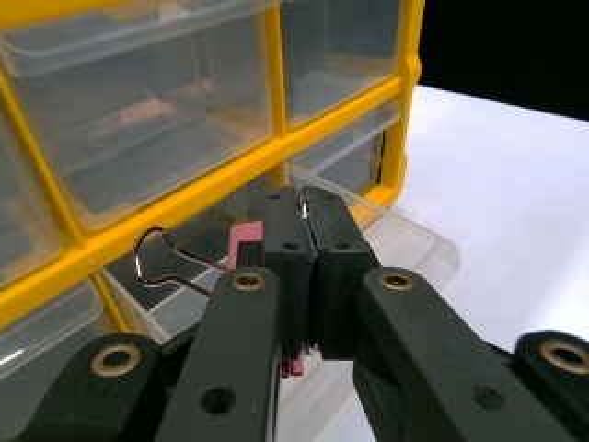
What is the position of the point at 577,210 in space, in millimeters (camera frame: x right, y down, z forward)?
(244, -9, 357)

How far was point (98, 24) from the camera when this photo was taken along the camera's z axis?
0.425 feet

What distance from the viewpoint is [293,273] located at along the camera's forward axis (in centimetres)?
8.3

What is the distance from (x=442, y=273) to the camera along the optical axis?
173mm

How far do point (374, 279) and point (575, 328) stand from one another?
0.838 feet

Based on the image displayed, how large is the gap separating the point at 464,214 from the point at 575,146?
0.618ft

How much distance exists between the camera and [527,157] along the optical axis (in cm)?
42.7

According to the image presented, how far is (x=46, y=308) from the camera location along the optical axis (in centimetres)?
15.5

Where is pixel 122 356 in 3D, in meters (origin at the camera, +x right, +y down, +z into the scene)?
(-0.027, 0.021, 0.061)

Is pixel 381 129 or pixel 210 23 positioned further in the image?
pixel 381 129

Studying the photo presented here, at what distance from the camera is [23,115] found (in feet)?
0.41

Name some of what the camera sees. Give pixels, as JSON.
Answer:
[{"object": "pink binder clip", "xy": [245, 229]}]

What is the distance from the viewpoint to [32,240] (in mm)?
145

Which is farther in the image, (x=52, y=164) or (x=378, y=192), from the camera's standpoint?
(x=378, y=192)

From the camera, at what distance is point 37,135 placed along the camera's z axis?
132mm

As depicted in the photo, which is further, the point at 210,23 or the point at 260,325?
the point at 210,23

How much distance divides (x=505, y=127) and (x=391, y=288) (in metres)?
0.48

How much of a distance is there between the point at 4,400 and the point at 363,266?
17.5cm
